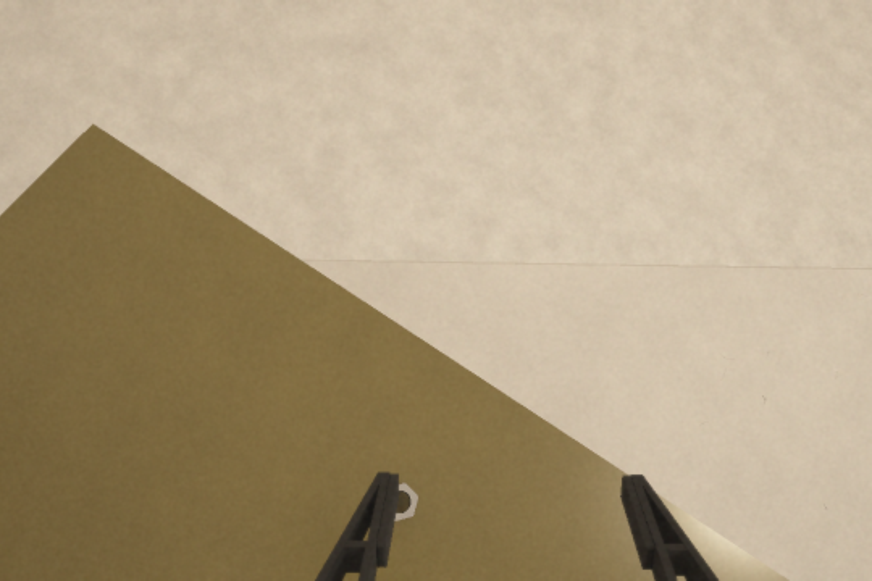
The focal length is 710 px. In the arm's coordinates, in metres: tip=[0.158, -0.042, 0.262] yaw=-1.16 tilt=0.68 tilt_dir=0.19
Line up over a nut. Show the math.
Nut: pixel (410, 505)
Where the gripper would land if it went straight down: (402, 503)
Error right in the image ≈ 0.004 m
Error up in the image ≈ -0.002 m
Image right, in the arm's axes = (cos(yaw), sin(yaw)) = (cos(-1.16), sin(-1.16)) = (0.399, -0.917)
Image up, in the arm's axes = (-sin(yaw), cos(yaw)) = (0.917, 0.399)
Move = error right × image right + error up × image up = 0.004 × (0.399, -0.917) + (-0.002) × (0.917, 0.399) = (0.000, -0.004) m
Target = tip + move = (0.158, -0.042) + (0.000, -0.004) = (0.158, -0.046) m
Length of the move = √(0.000² + (-0.004)²) = 0.004 m
Already lined up (within 0.02 m)? 0.004 < 0.02, so yes
